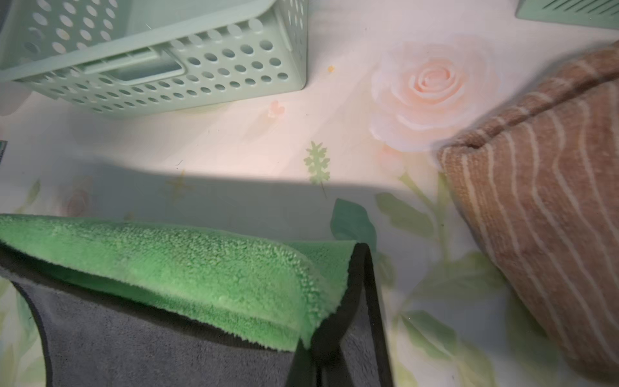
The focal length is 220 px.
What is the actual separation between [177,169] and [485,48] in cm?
28.7

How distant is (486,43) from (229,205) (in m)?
0.243

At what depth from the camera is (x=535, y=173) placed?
131mm

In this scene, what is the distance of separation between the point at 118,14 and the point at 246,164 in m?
0.250

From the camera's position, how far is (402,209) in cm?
16.1

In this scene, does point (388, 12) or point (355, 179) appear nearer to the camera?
point (355, 179)

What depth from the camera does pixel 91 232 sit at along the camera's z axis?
0.449ft

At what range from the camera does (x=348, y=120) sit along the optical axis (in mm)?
184

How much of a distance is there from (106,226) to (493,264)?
25.3cm

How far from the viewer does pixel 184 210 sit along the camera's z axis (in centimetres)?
20.7

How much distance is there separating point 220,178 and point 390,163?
151 millimetres

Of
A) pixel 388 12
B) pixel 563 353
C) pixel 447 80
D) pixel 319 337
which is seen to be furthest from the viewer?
pixel 388 12

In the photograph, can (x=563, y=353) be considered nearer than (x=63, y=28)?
Yes

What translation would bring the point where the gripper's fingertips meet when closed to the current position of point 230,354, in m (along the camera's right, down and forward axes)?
(-0.057, 0.051, 0.057)

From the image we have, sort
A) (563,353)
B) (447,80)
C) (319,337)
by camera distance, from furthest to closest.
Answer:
(447,80)
(563,353)
(319,337)

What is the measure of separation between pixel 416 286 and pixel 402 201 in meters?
0.056

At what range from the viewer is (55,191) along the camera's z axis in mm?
255

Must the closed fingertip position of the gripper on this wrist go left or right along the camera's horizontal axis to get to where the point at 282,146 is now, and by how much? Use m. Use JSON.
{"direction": "left", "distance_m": 0.026}

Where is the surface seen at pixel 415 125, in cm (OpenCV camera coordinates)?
(8.2, -5.4, 17.1)

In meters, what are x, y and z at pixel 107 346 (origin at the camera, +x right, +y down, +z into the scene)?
(-0.169, 0.113, 0.179)

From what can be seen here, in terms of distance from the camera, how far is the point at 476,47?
17.0 cm

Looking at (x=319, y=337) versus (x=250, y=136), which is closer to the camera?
(x=319, y=337)

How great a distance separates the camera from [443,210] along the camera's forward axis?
155 mm

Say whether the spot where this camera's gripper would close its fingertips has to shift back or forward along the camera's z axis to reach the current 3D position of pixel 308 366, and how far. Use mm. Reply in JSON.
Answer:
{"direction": "back", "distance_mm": 29}

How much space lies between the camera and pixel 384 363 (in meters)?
0.135

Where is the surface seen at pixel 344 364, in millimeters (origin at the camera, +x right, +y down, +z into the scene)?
(10, 48, 67)

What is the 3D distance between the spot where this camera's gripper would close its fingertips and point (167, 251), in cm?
9.1
